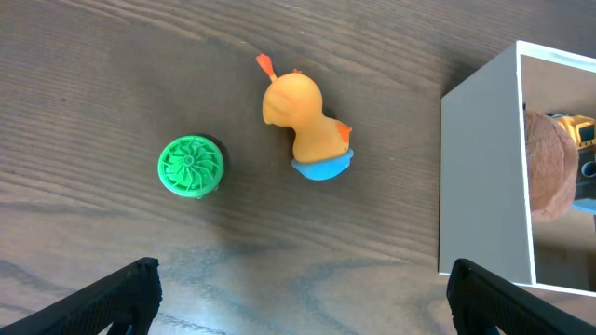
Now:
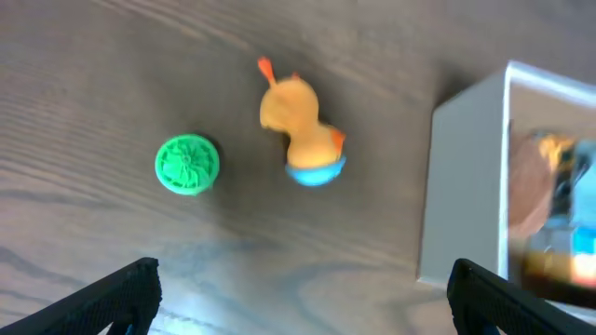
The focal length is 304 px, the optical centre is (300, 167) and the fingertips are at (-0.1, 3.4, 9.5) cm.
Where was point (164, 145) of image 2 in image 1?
[166, 148]
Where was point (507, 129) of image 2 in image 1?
[522, 108]
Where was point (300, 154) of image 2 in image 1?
[307, 148]
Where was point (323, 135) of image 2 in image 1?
[329, 127]
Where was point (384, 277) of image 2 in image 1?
[402, 273]
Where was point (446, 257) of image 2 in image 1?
[465, 251]
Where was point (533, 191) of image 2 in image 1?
[554, 170]
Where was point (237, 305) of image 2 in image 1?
[248, 310]
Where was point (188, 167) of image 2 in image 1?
[191, 167]
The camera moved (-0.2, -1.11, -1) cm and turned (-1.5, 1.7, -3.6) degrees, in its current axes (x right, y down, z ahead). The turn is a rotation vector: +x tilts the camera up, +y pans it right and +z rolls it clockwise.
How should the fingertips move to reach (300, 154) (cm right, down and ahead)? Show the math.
In image 1: (307, 148)
Lens distortion: small
Corrected for the turn = (307, 148) rotated by (1.5, -1.7, 3.6) degrees = (299, 140)
Shift in y = 140 - 154 = -14 px
Pixels from centre = 140 - 167 = -27 px
Depth = (focal length * move down - pixels from centre * move ahead) / shift = (304 * (-1.11) - (-27) * (-1)) / (-14) = (-337.44 - 27) / (-14) = -364.44 / (-14) = 26.0 cm
Right of the camera = (x - centre x) * depth / focal length = (300 - 300) * 26.0 / 304 = 0.0 cm
Down from the camera = (y - centre y) * depth / focal length = (154 - 167) * 26.0 / 304 = -1.1 cm
Offset = (right, down, depth) - fingertips = (0.0, -1.1, 26.0) - (-0.1, 3.4, 9.5) = (0.1, -4.5, 16.5) cm
Between the fingers? no
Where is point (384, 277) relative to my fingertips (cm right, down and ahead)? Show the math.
In image 1: (402, 273)
Lens distortion: small
Corrected for the turn = (402, 273) rotated by (1.5, -1.7, 3.6) degrees = (385, 269)
Shift in y = 269 - 277 = -8 px, too small to triangulate
Estimated depth: about 29.5 cm
Right of the camera = (x - centre x) * depth / focal length = (384 - 300) * 29.5 / 304 = 8.2 cm
Down from the camera = (y - centre y) * depth / focal length = (277 - 167) * 29.5 / 304 = 10.7 cm
Offset = (right, down, depth) - fingertips = (8.2, 10.7, 29.5) - (-0.1, 3.4, 9.5) = (8.3, 7.3, 20.0) cm
Between the fingers? no
